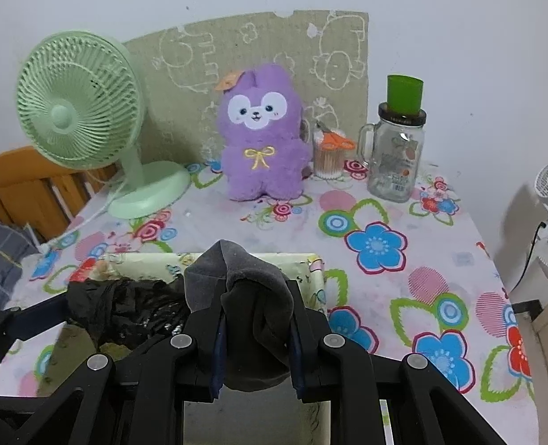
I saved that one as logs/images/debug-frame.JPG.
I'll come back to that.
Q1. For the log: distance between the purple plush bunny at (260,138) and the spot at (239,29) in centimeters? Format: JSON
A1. {"result_cm": 20.6}

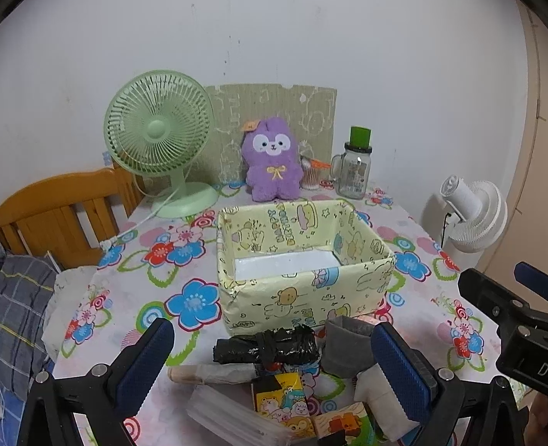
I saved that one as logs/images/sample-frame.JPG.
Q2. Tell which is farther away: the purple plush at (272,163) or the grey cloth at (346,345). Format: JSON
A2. {"result": "purple plush"}

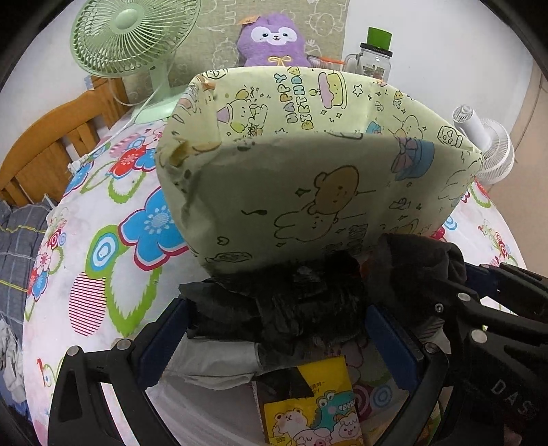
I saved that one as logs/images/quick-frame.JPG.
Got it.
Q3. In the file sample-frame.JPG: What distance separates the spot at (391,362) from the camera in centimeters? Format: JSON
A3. {"result_cm": 7.9}

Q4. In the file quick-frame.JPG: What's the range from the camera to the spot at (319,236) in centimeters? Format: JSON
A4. {"result_cm": 10.1}

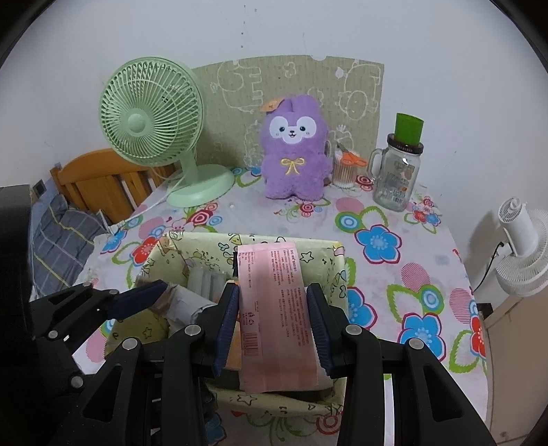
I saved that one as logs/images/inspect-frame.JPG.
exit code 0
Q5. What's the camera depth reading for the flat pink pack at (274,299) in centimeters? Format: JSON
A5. {"result_cm": 11.4}

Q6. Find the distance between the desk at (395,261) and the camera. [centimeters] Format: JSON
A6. {"result_cm": 28.9}

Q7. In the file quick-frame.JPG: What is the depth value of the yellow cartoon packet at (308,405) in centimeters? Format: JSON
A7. {"result_cm": 7.8}

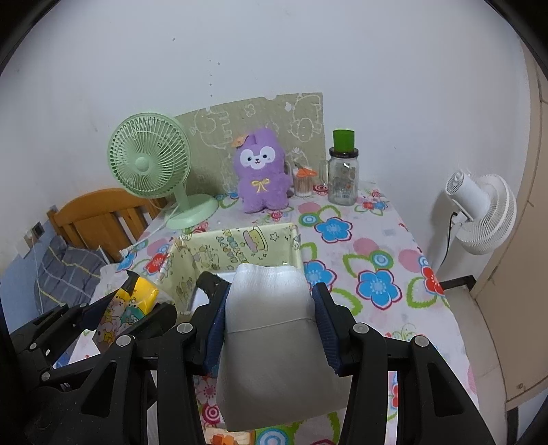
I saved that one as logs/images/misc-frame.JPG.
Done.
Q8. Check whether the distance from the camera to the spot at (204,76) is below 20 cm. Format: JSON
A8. {"result": false}

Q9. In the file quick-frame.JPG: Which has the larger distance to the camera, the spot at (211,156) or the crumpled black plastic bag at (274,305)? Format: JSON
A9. {"result": "crumpled black plastic bag at (274,305)"}

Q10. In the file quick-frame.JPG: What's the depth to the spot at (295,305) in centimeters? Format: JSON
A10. {"result_cm": 9.7}

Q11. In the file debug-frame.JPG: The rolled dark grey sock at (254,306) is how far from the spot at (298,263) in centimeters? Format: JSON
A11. {"result_cm": 11.7}

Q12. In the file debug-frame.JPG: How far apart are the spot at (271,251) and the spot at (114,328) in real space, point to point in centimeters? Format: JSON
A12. {"result_cm": 23.7}

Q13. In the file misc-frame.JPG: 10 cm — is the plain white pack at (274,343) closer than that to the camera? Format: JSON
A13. {"result": true}

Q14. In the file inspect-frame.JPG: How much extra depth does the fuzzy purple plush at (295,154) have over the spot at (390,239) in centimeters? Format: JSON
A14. {"result_cm": 5.3}

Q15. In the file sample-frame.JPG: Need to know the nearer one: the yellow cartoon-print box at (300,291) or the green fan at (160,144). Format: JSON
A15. {"result": "yellow cartoon-print box"}

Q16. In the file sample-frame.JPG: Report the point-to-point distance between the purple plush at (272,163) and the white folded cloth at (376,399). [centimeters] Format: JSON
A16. {"result_cm": 50.1}

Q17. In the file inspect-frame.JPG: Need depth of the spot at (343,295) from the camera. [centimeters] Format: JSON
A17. {"result_cm": 15.5}

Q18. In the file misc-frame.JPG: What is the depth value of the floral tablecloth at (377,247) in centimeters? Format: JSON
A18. {"result_cm": 38.4}

